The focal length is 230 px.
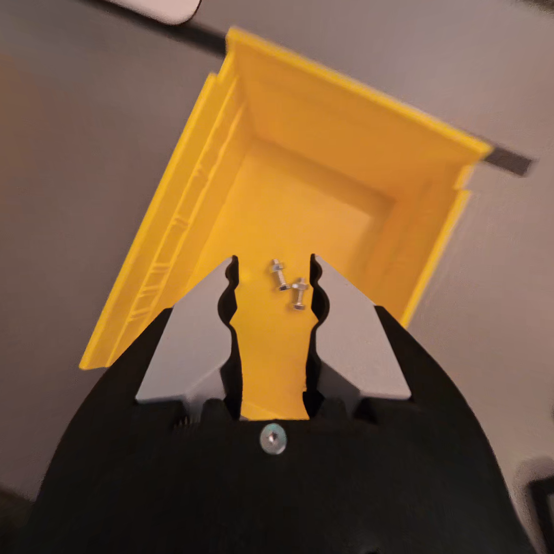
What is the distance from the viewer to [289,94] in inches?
7.81

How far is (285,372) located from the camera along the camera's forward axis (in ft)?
0.910

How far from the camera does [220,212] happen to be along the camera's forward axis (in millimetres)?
273

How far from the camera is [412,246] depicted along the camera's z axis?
0.659 feet

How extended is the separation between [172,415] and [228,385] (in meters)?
0.019

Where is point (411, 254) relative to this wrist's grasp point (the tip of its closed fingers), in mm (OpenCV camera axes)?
(116, -6, 45)

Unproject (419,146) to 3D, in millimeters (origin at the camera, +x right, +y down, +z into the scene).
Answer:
(117, -107, 191)

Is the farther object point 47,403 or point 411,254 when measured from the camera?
point 47,403

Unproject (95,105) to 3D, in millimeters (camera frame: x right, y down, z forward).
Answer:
(-216, -204, 276)

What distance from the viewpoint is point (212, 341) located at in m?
0.078

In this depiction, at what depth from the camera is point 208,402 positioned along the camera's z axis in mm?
60

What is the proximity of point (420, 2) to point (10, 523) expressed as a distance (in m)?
0.800

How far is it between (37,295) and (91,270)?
2.87 inches

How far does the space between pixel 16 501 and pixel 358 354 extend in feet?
1.595

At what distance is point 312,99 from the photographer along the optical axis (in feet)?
0.633

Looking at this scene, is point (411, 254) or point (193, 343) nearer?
point (193, 343)

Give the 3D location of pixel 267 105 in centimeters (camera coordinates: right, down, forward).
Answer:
(-0.9, -16.3, 22.1)

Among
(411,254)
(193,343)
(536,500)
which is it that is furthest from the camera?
(536,500)

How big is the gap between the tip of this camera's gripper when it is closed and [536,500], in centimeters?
46.1

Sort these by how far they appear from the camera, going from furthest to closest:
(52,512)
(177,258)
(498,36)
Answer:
(498,36)
(177,258)
(52,512)

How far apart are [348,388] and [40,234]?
0.383m

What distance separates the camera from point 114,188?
0.279 m

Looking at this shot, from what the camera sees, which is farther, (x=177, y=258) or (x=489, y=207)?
(x=489, y=207)

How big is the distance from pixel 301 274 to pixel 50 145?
338 mm

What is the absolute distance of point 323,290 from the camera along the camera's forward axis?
102 mm

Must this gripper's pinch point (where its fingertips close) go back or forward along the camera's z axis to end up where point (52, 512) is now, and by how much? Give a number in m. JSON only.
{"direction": "back", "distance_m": 0.110}

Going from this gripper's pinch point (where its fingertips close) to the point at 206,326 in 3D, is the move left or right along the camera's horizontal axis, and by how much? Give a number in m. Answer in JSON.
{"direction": "left", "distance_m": 0.024}
